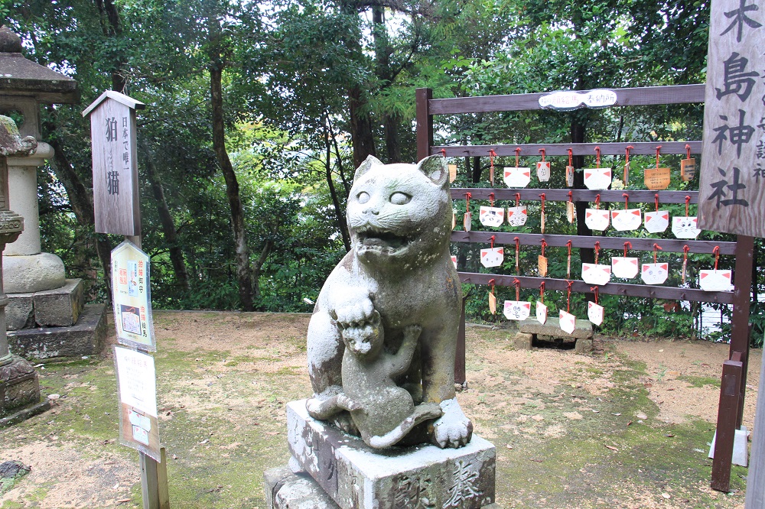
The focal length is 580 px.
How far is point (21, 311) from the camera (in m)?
5.887
